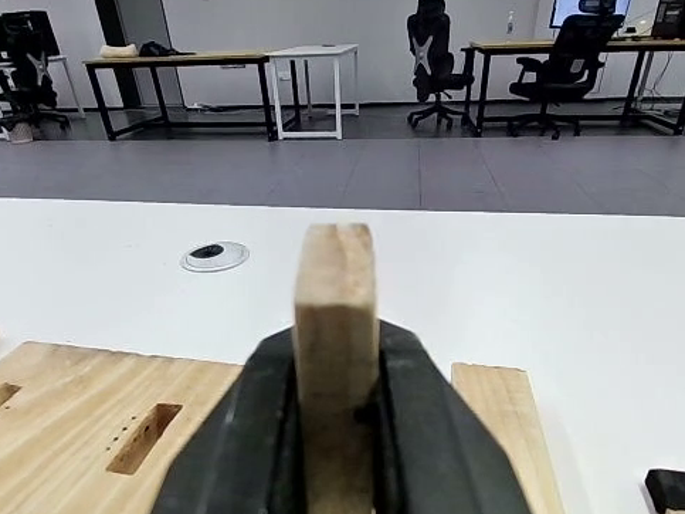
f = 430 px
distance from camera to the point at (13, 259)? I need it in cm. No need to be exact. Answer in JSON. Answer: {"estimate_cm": 42}
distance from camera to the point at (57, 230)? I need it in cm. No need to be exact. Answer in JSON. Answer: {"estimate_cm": 48}
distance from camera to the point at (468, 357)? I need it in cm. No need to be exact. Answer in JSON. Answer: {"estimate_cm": 26}
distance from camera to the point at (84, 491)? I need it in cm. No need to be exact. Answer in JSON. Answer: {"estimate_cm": 16}
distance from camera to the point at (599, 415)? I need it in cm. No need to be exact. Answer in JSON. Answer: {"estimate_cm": 21}
